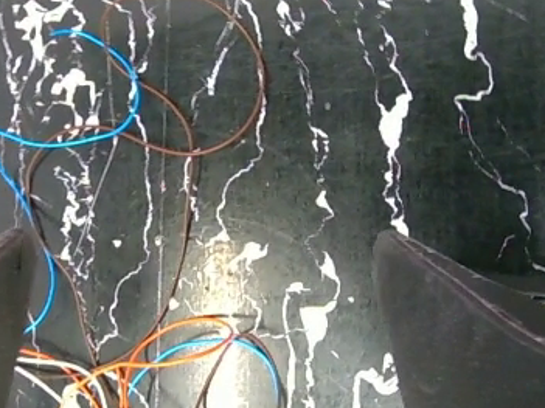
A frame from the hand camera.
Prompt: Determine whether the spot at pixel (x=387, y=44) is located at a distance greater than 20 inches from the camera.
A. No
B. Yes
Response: A

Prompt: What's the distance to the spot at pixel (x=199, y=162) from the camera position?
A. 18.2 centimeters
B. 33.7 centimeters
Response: B

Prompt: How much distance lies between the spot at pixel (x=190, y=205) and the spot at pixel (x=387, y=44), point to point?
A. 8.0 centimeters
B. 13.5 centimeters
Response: B

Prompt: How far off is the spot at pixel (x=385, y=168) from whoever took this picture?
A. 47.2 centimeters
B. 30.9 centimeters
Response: B

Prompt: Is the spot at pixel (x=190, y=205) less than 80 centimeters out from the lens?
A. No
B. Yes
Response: B

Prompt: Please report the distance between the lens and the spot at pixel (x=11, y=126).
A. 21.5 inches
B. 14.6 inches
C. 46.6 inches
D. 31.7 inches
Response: B

